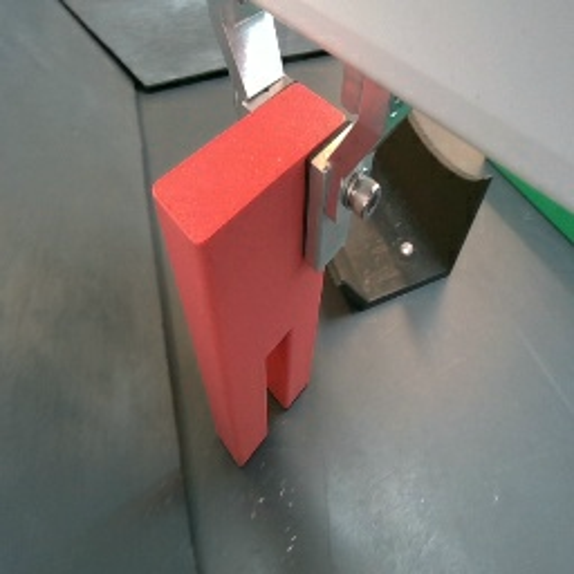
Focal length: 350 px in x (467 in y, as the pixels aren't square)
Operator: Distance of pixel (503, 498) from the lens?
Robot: approx. 20.5 centimetres
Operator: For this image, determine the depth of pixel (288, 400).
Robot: approx. 22.4 centimetres
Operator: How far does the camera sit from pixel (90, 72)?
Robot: approx. 35.5 centimetres
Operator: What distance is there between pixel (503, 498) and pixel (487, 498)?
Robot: approx. 0.9 centimetres
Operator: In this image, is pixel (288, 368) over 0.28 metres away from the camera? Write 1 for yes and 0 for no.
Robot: 0
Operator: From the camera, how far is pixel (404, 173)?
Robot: approx. 30.1 centimetres
